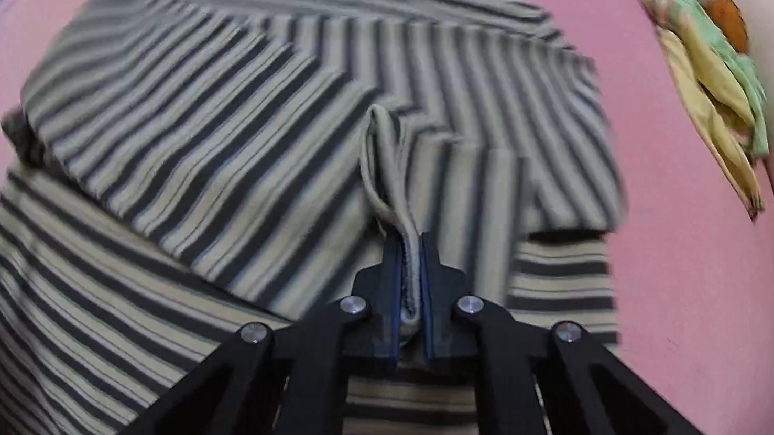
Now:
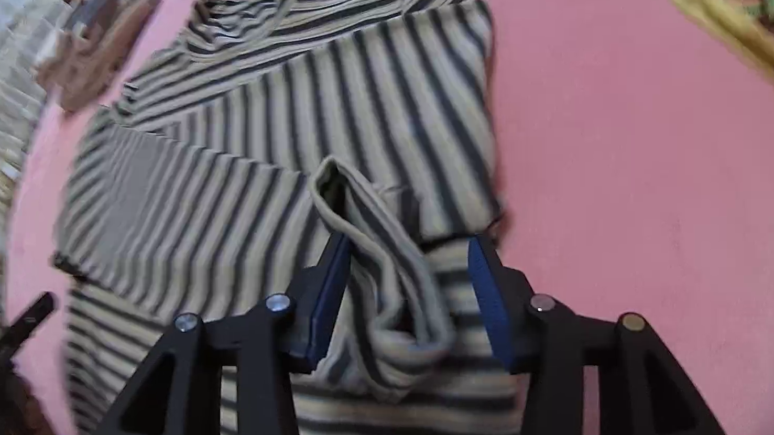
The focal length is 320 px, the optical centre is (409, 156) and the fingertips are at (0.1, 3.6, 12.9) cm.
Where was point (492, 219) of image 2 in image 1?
[606, 227]
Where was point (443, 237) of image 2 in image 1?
[569, 227]
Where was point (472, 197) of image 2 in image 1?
[591, 205]
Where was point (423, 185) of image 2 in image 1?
[548, 182]
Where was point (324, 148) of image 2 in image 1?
[449, 117]
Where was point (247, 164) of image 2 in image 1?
[359, 91]
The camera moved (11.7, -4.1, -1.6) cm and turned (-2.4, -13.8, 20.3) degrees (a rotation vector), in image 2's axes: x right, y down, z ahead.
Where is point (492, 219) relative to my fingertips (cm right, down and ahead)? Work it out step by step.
Same point in image 1: (606, 227)
Lens distortion: too large to triangulate
Depth ≈ 14.0 cm
Right of the camera ≈ 3.8 cm
Down from the camera ≈ 2.9 cm
From the fingertips = (right, down, depth) - fingertips = (3.8, 2.9, 14.0) - (0.1, 3.6, 12.9) = (3.7, -0.7, 1.1) cm
Between the fingers? maybe
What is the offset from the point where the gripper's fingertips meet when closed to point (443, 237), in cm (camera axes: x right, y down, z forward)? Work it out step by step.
Same point in image 1: (569, 227)
Lens distortion: too large to triangulate
Depth ≈ 13.9 cm
Right of the camera = (x - centre x) × depth / focal length = (443 - 409) × 13.9 / 320 = 1.5 cm
Down from the camera = (y - centre y) × depth / focal length = (237 - 156) × 13.9 / 320 = 3.5 cm
From the fingertips = (right, down, depth) - fingertips = (1.5, 3.5, 13.9) - (0.1, 3.6, 12.9) = (1.4, -0.1, 1.0) cm
Between the fingers? maybe
